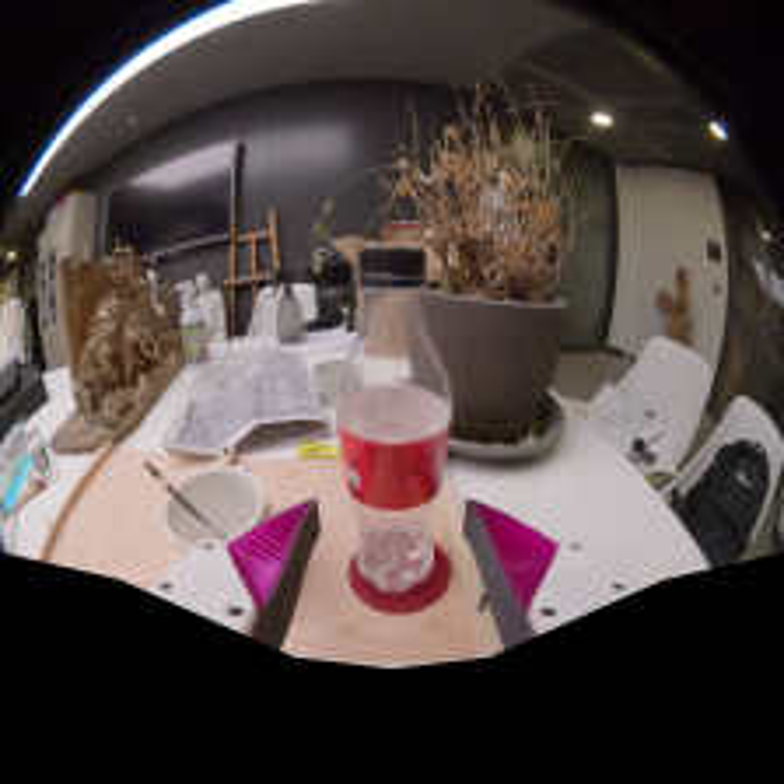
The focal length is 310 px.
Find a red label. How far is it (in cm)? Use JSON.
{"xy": [390, 477], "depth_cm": 14.3}
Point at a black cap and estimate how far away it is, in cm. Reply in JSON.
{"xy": [379, 264], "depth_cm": 12.1}
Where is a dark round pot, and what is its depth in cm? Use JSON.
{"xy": [498, 362], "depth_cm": 33.1}
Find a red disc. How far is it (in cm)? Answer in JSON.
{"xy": [418, 596], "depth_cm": 20.9}
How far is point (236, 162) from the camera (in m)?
1.595
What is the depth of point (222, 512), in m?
0.232
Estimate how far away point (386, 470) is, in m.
0.141
